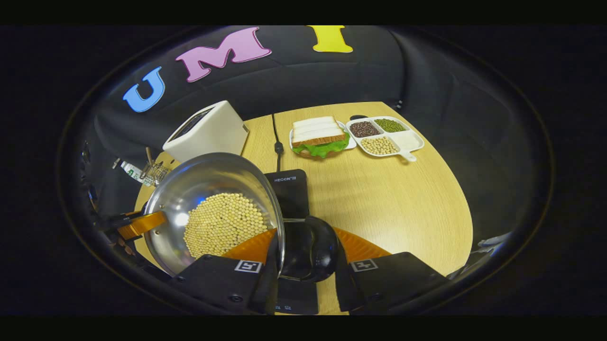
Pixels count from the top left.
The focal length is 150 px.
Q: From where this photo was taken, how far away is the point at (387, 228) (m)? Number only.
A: 0.170
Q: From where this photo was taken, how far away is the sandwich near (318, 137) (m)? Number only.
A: 0.239
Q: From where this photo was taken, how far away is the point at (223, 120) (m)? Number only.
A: 0.238
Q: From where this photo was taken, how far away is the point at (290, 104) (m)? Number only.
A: 0.545
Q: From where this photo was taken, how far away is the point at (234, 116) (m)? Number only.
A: 0.277
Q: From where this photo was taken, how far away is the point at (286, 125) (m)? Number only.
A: 0.345
